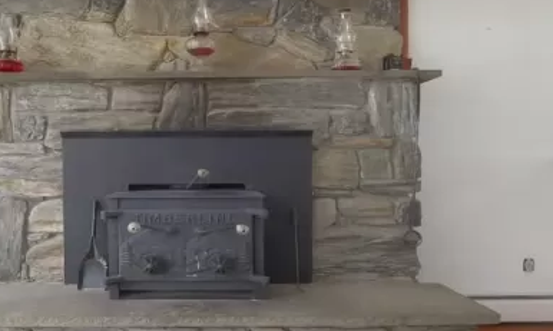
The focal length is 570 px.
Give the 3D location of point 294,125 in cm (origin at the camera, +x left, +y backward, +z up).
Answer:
(-9, -310, 22)

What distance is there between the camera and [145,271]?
2540 millimetres

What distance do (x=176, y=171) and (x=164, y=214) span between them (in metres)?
0.43

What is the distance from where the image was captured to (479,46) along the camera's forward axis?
3524mm

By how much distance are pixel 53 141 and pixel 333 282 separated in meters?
1.65

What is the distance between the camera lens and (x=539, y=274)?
11.8ft

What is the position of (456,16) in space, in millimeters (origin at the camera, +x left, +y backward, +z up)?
(-1023, -3496, 866)

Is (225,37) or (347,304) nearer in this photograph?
(347,304)

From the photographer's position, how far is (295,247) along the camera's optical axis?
3000 mm

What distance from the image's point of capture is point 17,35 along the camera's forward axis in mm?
2917

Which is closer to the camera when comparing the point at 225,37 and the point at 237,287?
the point at 237,287

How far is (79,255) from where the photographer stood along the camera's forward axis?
2896mm

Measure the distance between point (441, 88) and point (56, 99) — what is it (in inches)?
86.3

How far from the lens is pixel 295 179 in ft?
9.97

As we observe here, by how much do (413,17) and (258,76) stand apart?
107 centimetres

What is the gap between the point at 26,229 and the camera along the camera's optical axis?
9.47ft

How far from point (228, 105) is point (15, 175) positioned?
1205mm

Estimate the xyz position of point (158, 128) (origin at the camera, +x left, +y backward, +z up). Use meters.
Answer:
(0.64, -3.00, 0.20)

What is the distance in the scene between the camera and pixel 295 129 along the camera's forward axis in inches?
120

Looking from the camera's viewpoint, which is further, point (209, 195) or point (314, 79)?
point (314, 79)

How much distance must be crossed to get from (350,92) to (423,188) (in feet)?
2.51
